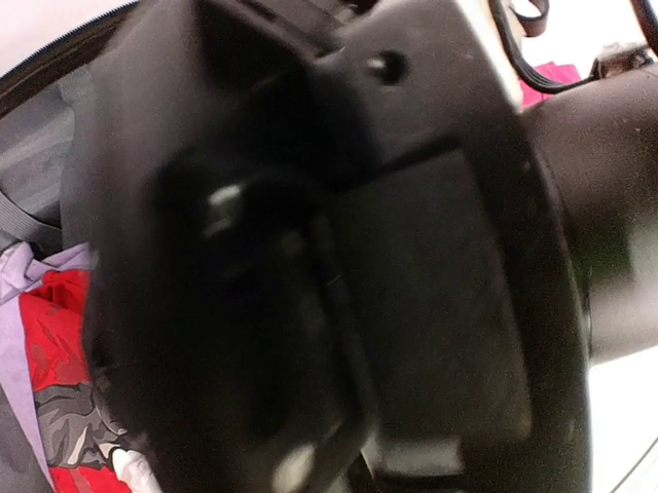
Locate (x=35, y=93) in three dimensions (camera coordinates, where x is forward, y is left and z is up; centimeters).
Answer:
(15.3, 17.5, 9.1)

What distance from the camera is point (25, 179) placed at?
18.0 cm

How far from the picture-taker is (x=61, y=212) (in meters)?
0.195

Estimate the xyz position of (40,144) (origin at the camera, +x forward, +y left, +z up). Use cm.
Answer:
(17.8, 18.8, 6.5)

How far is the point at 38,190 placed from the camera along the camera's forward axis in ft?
0.608

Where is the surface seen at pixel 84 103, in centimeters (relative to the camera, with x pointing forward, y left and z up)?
(17.8, 15.0, 8.8)

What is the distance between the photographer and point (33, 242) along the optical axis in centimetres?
19.7

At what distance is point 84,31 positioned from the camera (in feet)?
0.469

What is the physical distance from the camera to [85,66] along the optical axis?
160mm

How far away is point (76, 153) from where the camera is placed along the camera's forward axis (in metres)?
0.190

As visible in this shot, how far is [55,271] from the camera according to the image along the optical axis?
196 mm

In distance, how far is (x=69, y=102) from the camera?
172 millimetres
